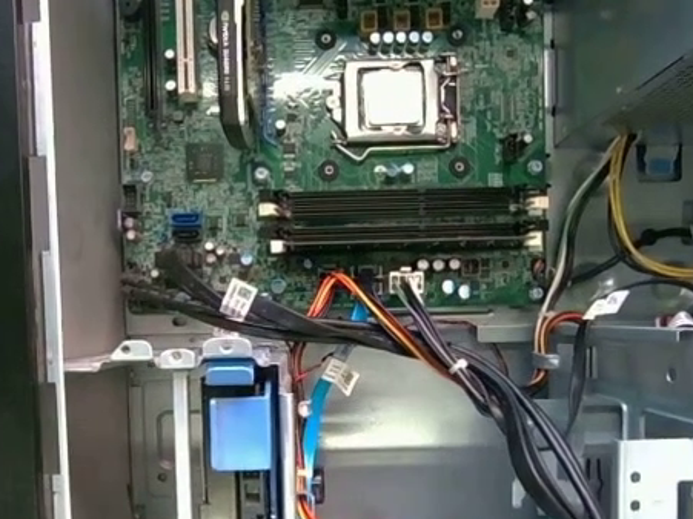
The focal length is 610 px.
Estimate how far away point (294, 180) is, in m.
0.350
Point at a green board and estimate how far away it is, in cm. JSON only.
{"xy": [180, 148], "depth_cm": 35.1}
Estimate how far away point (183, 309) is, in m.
0.305
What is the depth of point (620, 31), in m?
0.280
